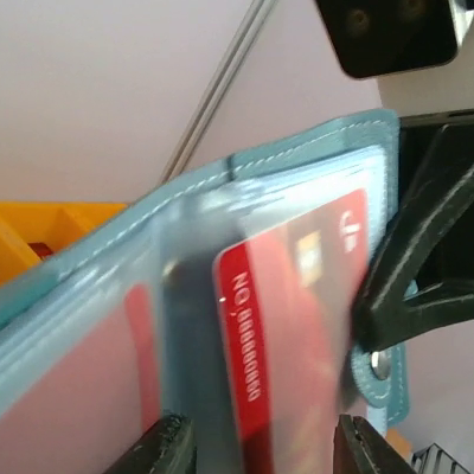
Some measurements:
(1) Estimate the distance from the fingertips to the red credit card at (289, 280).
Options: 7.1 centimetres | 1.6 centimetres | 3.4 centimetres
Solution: 3.4 centimetres
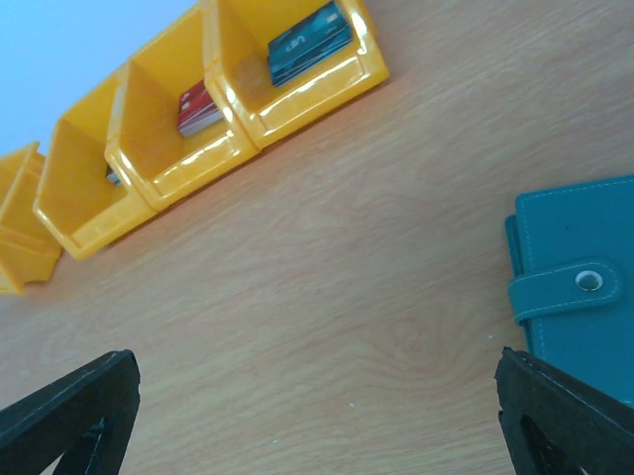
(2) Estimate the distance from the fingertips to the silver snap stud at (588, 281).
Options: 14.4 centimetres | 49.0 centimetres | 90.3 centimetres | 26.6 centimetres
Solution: 14.4 centimetres
